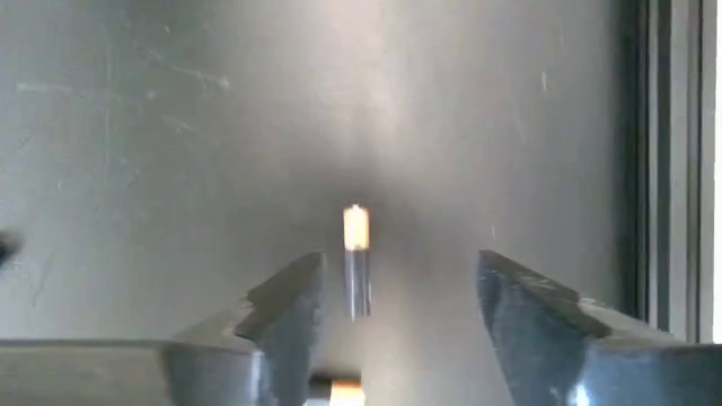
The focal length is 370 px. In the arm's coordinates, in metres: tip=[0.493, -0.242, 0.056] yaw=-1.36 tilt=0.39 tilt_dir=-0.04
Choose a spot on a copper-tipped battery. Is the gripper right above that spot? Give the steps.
Copper-tipped battery: at (357, 244)
Where the gripper would land: (377, 248)
Offset right in the image ≈ -0.010 m
Offset up in the image ≈ 0.003 m
Image right, in the arm's axes = (cos(yaw), sin(yaw)) = (cos(-1.36), sin(-1.36)) = (0.209, -0.978)
Image up, in the arm's axes = (-sin(yaw), cos(yaw)) = (0.978, 0.209)
Move = offset right × image right + offset up × image up = -0.010 × (0.209, -0.978) + 0.003 × (0.978, 0.209) = (0.001, 0.010) m
Goal = tip + move = (0.493, -0.242) + (0.001, 0.010) = (0.494, -0.232) m
Distance to move = √(0.001² + 0.010²) = 0.010 m
Lined up (within 0.02 m)? 0.010 < 0.02, so yes
